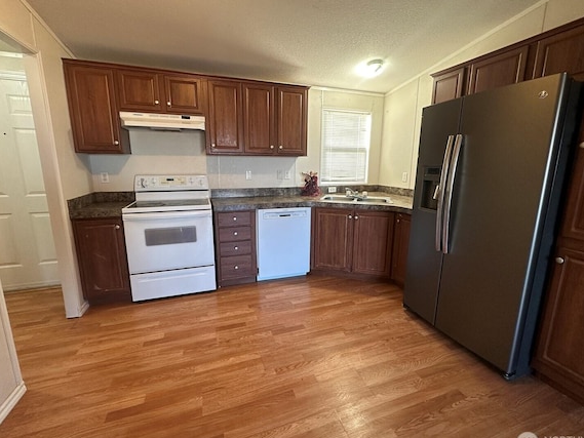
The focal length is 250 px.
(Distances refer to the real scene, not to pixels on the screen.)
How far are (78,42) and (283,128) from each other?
78.8 inches

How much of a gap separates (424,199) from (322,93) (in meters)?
2.09

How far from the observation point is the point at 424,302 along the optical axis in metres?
2.15

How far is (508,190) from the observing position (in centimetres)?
149

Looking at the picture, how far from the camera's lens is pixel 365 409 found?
145 centimetres

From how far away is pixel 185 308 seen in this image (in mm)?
2468

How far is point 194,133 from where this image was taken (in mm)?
2954

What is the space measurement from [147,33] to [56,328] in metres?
2.58

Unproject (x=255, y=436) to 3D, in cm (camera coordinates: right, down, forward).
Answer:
(-18, 109, 131)

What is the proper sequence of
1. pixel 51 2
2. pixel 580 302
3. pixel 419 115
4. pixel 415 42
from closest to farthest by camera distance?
pixel 580 302 < pixel 51 2 < pixel 415 42 < pixel 419 115

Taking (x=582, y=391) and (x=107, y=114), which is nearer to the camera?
(x=582, y=391)

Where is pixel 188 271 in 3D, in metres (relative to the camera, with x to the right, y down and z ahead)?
(-1.06, 0.53, 2.64)

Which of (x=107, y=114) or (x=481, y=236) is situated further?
(x=107, y=114)

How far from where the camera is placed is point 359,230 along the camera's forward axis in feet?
9.59

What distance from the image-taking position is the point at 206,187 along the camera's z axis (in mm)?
3000

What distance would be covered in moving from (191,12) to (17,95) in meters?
2.03

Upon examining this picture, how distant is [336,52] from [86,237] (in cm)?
295

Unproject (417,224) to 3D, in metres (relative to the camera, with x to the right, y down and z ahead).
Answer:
(1.07, 0.04, 2.17)

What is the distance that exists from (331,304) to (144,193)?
7.58ft

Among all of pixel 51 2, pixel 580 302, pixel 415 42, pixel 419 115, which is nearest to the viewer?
pixel 580 302

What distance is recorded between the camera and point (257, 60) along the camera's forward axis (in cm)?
262

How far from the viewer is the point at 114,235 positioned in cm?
240
